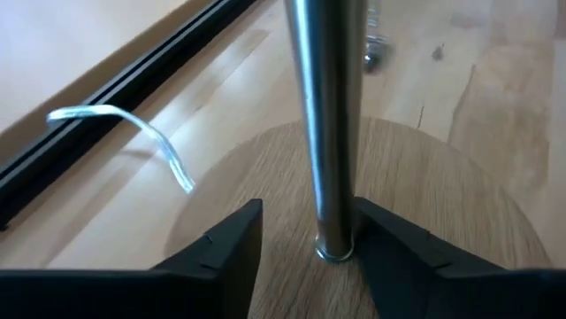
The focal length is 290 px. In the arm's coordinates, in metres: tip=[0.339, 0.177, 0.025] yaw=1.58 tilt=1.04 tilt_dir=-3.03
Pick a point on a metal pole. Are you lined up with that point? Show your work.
Metal pole: pixel (323, 124)
Where the gripper would land if lowered vertically: (312, 219)
Error right in the image ≈ 0.008 m
Error up in the image ≈ -0.009 m (as if seen from straight overhead; perspective puts the point's pixel above the landing spot)
Image right, in the arm's axes = (cos(yaw), sin(yaw)) = (cos(1.58), sin(1.58)) = (-0.009, 1.000)
Image up, in the arm's axes = (-sin(yaw), cos(yaw)) = (-1.000, -0.009)
Move = error right × image right + error up × image up = 0.008 × (-0.009, 1.000) + (-0.009) × (-1.000, -0.009) = (0.009, 0.008) m
Target = tip + move = (0.339, 0.177) + (0.009, 0.008) = (0.348, 0.185) m
Length of the move = √(0.009² + 0.008²) = 0.012 m
Lined up (within 0.02 m)? 0.012 < 0.02, so yes
